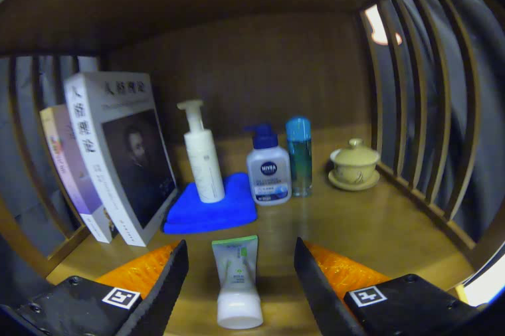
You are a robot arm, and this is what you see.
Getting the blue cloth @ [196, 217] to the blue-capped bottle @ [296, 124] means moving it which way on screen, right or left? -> Right
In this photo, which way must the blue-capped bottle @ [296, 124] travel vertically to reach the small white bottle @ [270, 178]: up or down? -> Down
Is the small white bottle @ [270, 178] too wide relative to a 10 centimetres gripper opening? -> Nope
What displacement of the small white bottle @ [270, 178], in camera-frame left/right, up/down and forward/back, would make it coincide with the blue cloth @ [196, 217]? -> Left: 10.3 centimetres / down: 6.1 centimetres / back: 1.8 centimetres
